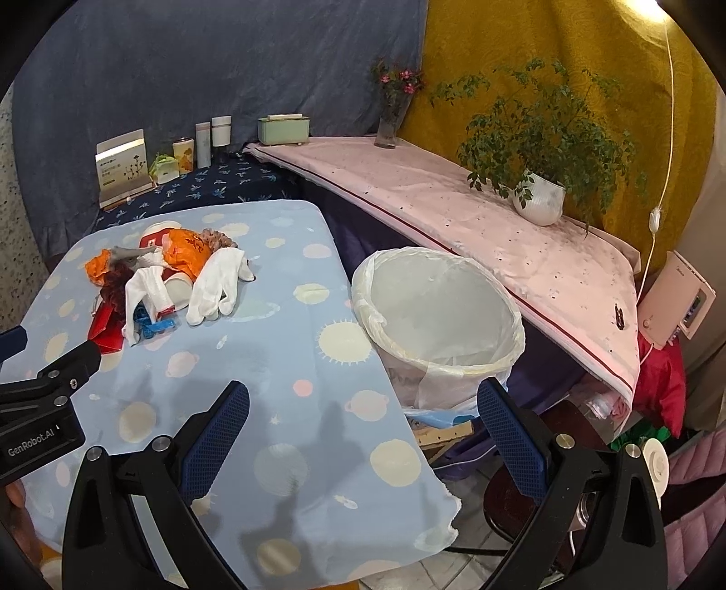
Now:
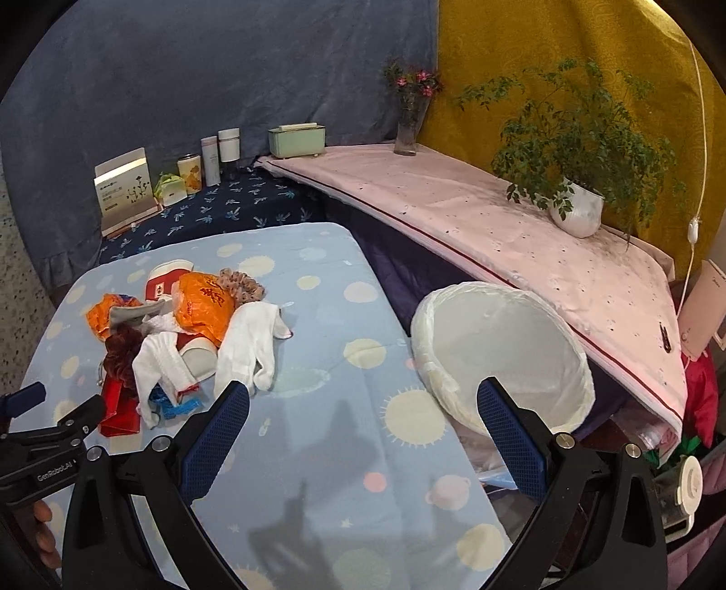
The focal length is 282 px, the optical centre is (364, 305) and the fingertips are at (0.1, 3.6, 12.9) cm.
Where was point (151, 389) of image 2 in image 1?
[137, 305]
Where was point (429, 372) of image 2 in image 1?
[360, 307]
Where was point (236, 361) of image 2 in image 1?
[206, 291]
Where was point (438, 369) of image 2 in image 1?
[368, 305]
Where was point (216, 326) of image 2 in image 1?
[194, 264]
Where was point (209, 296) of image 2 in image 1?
[192, 244]
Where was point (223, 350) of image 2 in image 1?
[198, 282]
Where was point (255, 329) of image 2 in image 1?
[224, 268]
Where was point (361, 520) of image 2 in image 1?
[288, 419]
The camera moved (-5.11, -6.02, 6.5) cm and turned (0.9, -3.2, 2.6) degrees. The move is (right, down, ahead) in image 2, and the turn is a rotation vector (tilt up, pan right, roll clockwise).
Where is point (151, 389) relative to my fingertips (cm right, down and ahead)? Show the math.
Same point in image 1: (137, 305)
Lens distortion: too large to triangulate
Depth ≈ 18.4 cm
Right of the camera ≈ -18.5 cm
Down from the camera ≈ 7.3 cm
From the fingertips = (right, down, depth) − fingertips = (-18.5, 7.3, 18.4) − (0.1, 3.6, 12.9) = (-18.6, 3.7, 5.5) cm
Between the fingers? no
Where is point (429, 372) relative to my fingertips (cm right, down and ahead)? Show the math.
Same point in image 1: (360, 307)
Lens distortion: small
Corrected for the turn = (360, 307) rotated by (-0.9, 3.2, -2.6) degrees = (376, 311)
Shift in y = 311 − 372 = -61 px
Pixels from centre = 311 − 305 = 6 px
Depth = (focal length × move down − pixels from centre × move ahead) / shift = (282 × (-6.02) − 6 × 6.5) / (-61) = (-1697.64 − 39) / (-61) = -1736.64 / (-61) = 28.5 cm
Right of the camera ≈ 6.8 cm
Down from the camera ≈ 7.1 cm
From the fingertips = (right, down, depth) − fingertips = (6.8, 7.1, 28.5) − (0.1, 3.6, 12.9) = (6.7, 3.5, 15.6) cm
Between the fingers? no
